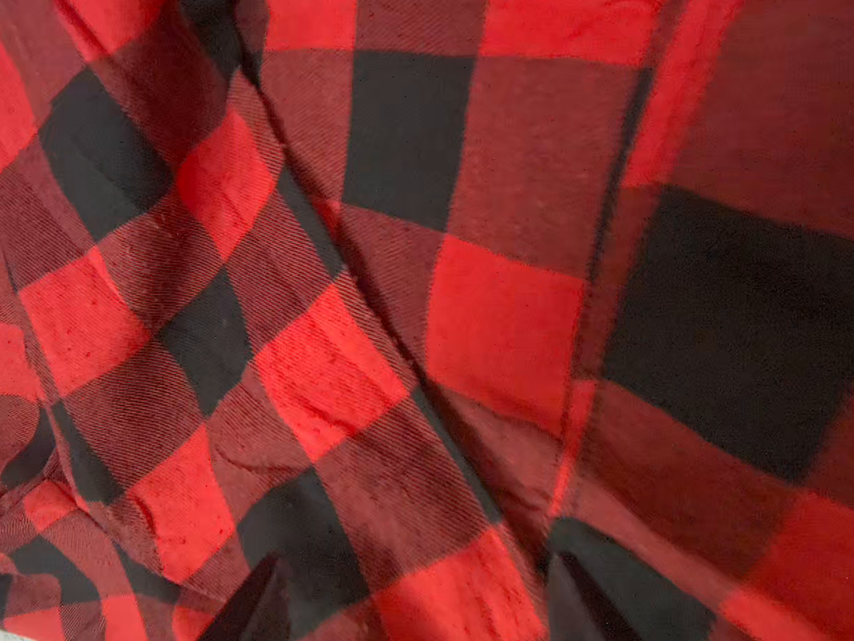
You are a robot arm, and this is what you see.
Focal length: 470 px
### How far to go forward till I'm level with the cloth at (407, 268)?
Roughly 0.053 meters.

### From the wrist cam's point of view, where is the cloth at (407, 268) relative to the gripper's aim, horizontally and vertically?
Left by 0.001 meters, up by 0.042 meters.

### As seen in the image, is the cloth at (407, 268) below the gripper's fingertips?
No.

